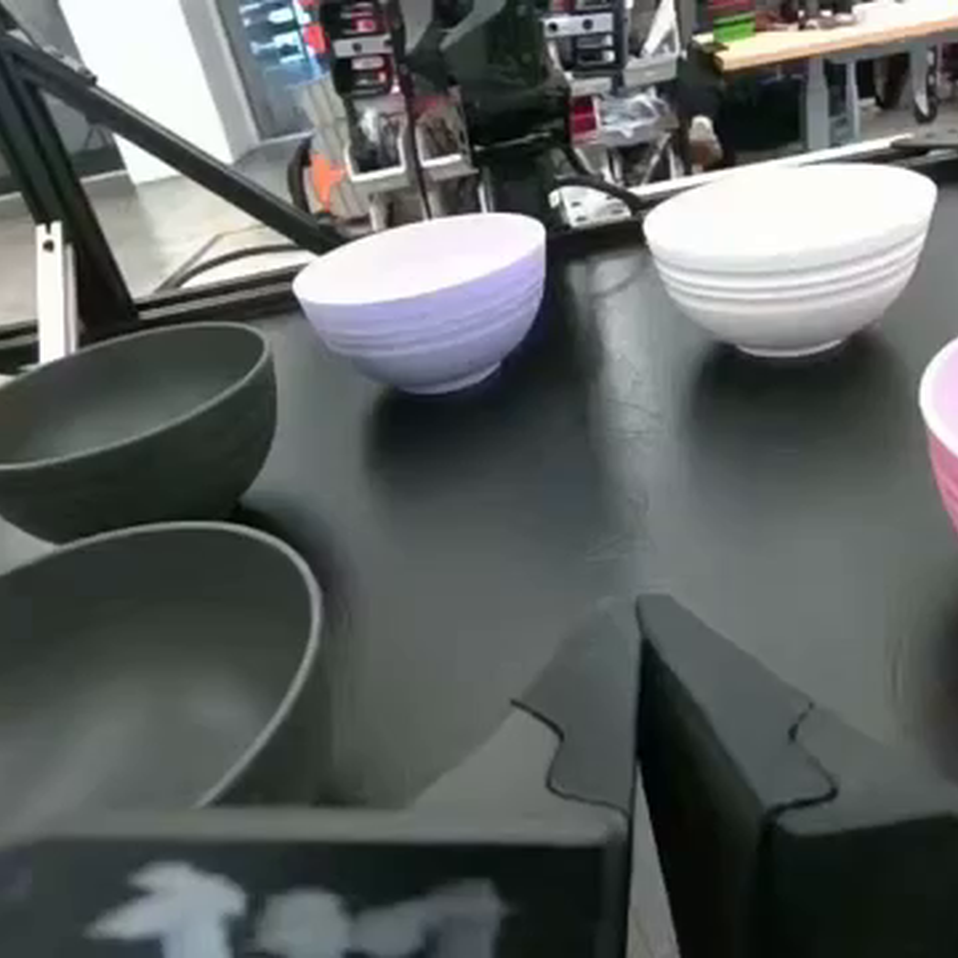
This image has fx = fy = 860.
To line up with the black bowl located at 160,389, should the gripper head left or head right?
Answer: left
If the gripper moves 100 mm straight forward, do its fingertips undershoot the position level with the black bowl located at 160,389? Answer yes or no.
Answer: yes
